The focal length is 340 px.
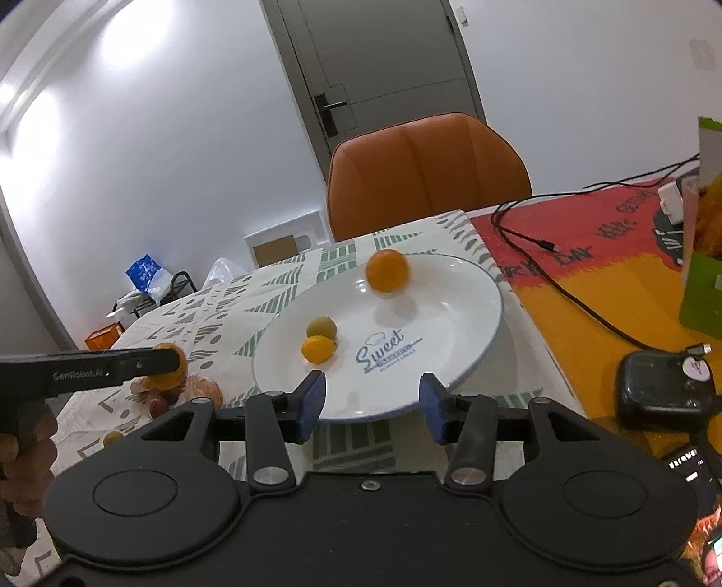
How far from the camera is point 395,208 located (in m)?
0.754

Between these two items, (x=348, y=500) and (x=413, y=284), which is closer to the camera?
(x=348, y=500)

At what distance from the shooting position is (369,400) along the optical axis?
234 millimetres

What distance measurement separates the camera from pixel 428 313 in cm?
29.7

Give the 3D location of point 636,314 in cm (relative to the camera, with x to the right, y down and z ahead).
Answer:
(22.4, 1.3, 21.9)

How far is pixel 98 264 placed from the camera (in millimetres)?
1796

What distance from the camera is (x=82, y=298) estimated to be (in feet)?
6.282

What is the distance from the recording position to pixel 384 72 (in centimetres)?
137.4

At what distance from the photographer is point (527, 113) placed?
3.432 feet

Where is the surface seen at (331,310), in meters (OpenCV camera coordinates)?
(-0.038, 0.012, 0.333)

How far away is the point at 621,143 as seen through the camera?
0.600 metres

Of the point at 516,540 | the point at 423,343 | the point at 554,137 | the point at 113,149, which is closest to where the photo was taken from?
the point at 516,540

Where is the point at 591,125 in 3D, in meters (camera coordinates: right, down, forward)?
(0.616, -0.482, 0.696)

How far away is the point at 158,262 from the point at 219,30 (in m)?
1.435

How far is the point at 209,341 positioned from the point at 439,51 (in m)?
1.667

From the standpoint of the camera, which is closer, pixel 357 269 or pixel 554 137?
pixel 357 269

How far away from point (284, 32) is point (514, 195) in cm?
143.3

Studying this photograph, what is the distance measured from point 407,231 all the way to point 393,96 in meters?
1.284

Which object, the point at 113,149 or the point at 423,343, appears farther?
the point at 113,149

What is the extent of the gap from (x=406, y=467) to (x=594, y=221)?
0.393 metres

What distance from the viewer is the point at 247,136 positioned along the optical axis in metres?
1.514

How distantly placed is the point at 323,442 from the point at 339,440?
1.2cm

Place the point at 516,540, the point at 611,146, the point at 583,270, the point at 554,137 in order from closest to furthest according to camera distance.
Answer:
the point at 516,540
the point at 583,270
the point at 611,146
the point at 554,137
